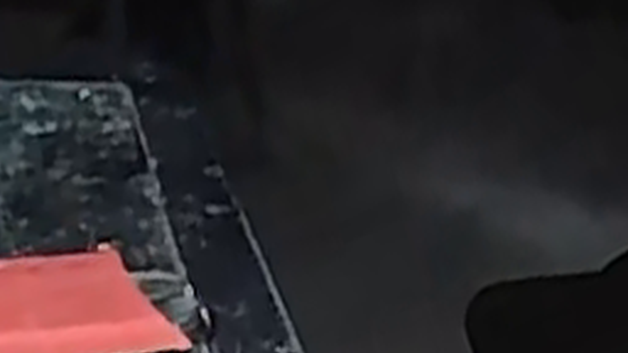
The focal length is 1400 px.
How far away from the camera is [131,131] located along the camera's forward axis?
69.4 centimetres

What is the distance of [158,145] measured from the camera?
70.9 centimetres

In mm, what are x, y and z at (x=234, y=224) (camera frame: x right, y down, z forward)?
(-35, 21, 612)

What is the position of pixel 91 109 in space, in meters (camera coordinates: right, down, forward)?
(-0.113, -0.034, 0.711)

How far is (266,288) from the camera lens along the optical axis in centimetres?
56.1

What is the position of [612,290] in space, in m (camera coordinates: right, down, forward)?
(0.276, 0.106, 1.295)

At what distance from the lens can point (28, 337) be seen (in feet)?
1.567

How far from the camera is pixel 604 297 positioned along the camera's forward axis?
50.80 inches

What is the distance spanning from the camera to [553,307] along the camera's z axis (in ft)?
4.152

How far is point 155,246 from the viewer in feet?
1.913

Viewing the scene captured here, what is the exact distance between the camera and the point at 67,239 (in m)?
0.574

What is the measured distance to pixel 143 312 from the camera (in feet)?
1.632
